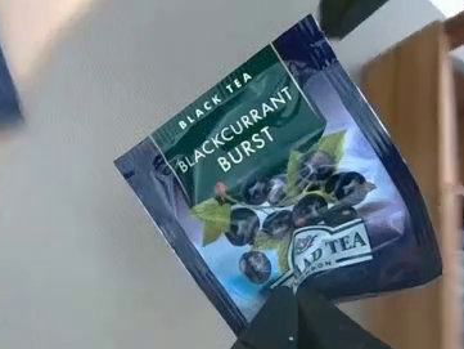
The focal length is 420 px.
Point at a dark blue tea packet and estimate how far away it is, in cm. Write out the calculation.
Location: (270, 178)
Endpoints: (212, 88), (352, 298)
Size in the image = sqrt((352 - 212)**2 + (298 - 88)**2) = 252 px
Real size ~ 6.6 cm
Distance = focal length * real size / size in the image = 420 * 6.6 / 252 = 11.0 cm
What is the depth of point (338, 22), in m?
0.13
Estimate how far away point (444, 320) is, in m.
0.18
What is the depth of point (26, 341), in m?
0.14
